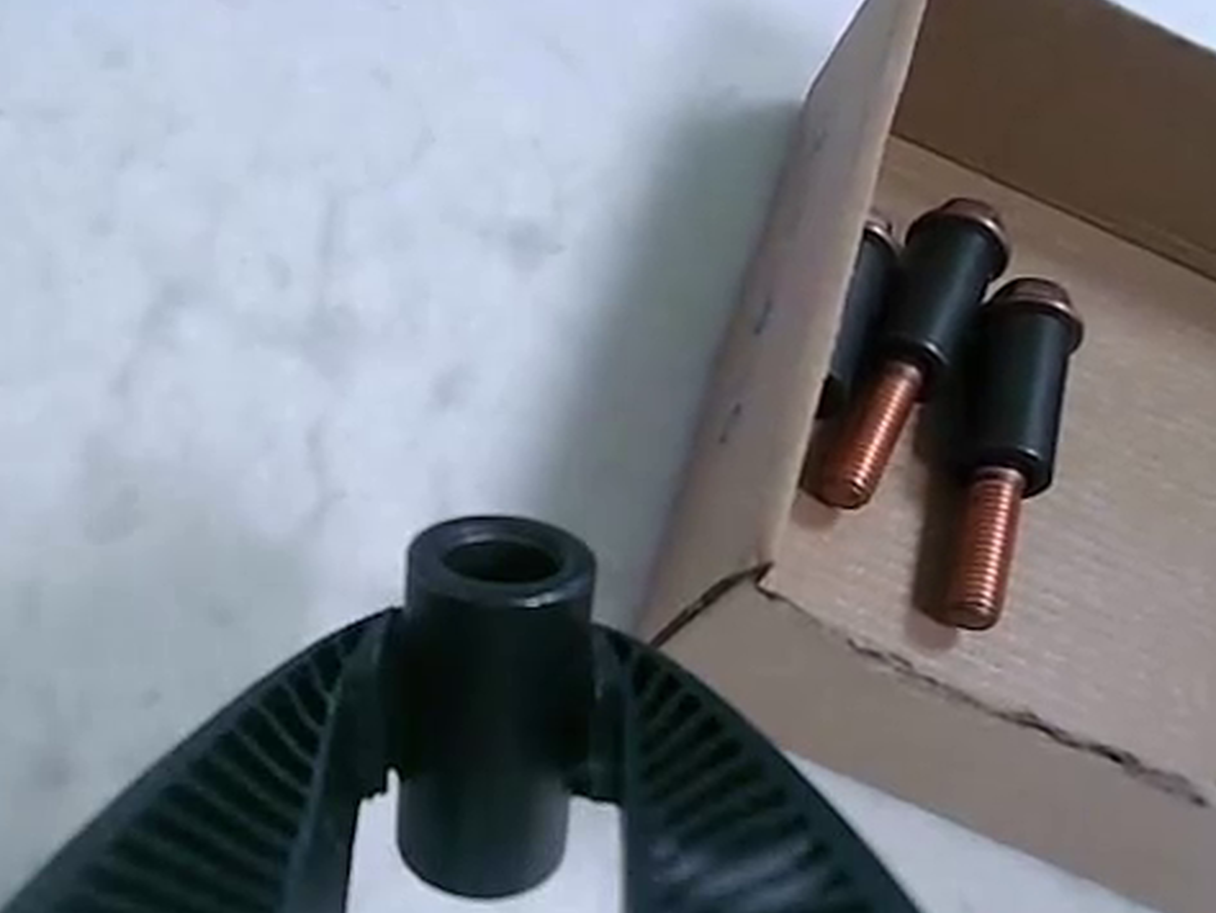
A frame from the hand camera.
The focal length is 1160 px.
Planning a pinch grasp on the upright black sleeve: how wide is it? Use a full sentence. The real width of the upright black sleeve is roughly 2.2 cm.
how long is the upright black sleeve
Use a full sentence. Physically, the upright black sleeve is about 4.2 cm in length.
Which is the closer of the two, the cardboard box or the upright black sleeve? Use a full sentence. Between the cardboard box and the upright black sleeve, the lens is nearest to the upright black sleeve.
